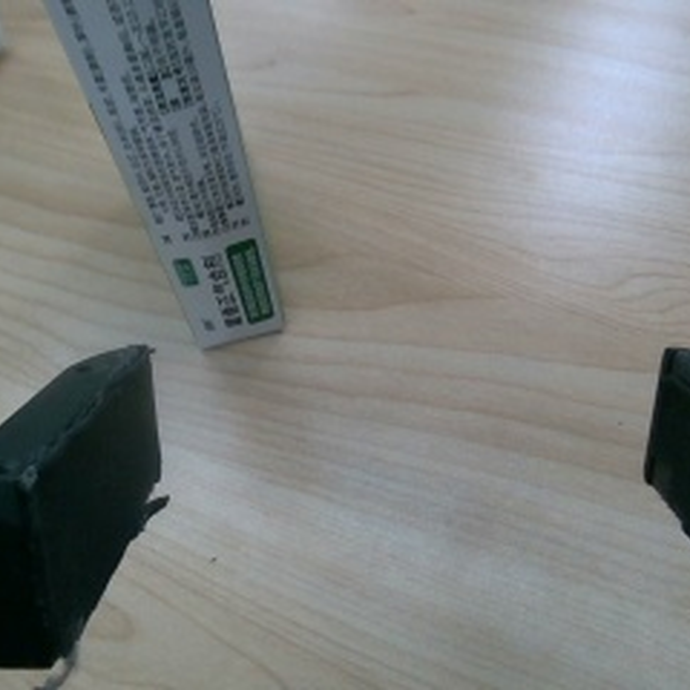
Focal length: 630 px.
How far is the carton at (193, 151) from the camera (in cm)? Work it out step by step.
Actual size ~ 2.8 cm
Opposite edges: (123, 181), (240, 132)
Size in the image = sqrt((240 - 123)**2 + (181 - 132)**2) = 127 px
Depth = focal length * actual size / size in the image = 630 * 2.8 / 127 = 13.9 cm
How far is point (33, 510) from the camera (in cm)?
6.4
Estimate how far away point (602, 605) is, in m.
0.15
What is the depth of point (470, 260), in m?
0.21
